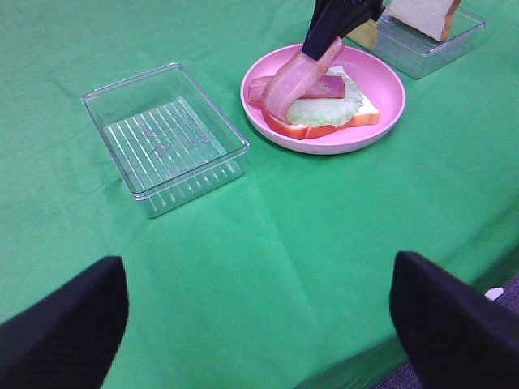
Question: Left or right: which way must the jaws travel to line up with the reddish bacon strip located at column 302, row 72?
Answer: right

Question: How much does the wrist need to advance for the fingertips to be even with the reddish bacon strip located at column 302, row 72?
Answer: 37.3 centimeters

